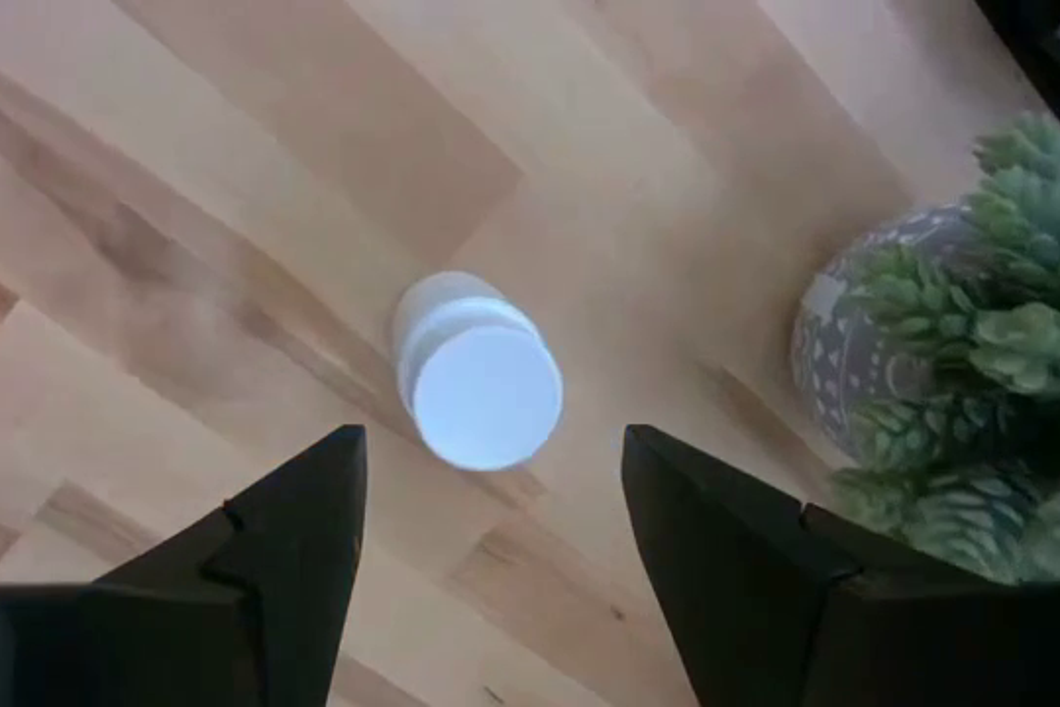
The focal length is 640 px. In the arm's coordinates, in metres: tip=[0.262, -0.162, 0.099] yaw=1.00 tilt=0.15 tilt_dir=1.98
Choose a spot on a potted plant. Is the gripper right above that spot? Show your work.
Potted plant: at (958, 334)
Going straight down, the gripper lands at: (480, 391)
Error right in the picture ≈ 0.108 m
Error up in the picture ≈ 0.015 m
Picture right, in the arm's axes = (cos(yaw), sin(yaw)) = (cos(1.00), sin(1.00)) = (0.540, 0.841)
Picture up, in the arm's axes = (-sin(yaw), cos(yaw)) = (-0.841, 0.540)
Move = error right × picture right + error up × picture up = 0.108 × (0.540, 0.841) + 0.015 × (-0.841, 0.540) = (0.046, 0.099) m
New position = tip + move = (0.262, -0.162) + (0.046, 0.099) = (0.308, -0.063) m
Length of the move = √(0.046² + 0.099²) = 0.109 m
Lined up (within 0.02 m)? 0.109 ≥ 0.02, so no
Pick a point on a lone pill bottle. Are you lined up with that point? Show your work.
Lone pill bottle: at (477, 383)
Going straight down, the gripper lands at: (480, 391)
Error right in the picture ≈ 0.000 m
Error up in the picture ≈ 0.001 m
Picture right, in the arm's axes = (cos(yaw), sin(yaw)) = (cos(1.00), sin(1.00)) = (0.540, 0.841)
Picture up, in the arm's axes = (-sin(yaw), cos(yaw)) = (-0.841, 0.540)
Move = error right × picture right + error up × picture up = 0.000 × (0.540, 0.841) + 0.001 × (-0.841, 0.540) = (-0.001, 0.001) m
New position = tip + move = (0.262, -0.162) + (-0.001, 0.001) = (0.261, -0.161) m
Length of the move = √((-0.001)² + 0.001²) = 0.001 m
Lined up (within 0.02 m)? 0.001 < 0.02, so yes
